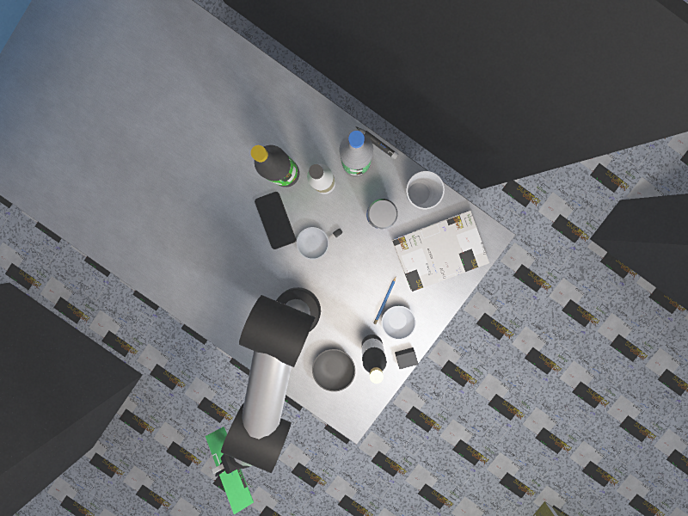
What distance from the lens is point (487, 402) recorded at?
190.7 cm

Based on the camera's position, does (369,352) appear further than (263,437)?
Yes

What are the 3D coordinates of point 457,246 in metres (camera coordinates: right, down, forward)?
(0.299, -0.031, 1.042)

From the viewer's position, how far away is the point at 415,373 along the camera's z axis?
1905 mm

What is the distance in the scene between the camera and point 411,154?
1.818m

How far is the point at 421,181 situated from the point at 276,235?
1.362ft

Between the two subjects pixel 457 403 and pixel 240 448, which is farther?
pixel 457 403

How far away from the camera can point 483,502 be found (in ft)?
6.399

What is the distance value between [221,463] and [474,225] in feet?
2.753

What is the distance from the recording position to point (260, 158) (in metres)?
0.767

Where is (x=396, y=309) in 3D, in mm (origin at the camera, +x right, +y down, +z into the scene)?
(145, 140, 1077)

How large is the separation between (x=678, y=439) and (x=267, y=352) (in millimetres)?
2235

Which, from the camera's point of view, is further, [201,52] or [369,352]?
[201,52]

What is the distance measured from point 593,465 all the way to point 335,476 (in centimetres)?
126.1

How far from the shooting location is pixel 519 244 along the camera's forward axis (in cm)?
183.9

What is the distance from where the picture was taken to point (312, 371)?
1.074 metres

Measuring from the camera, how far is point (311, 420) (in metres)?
1.941
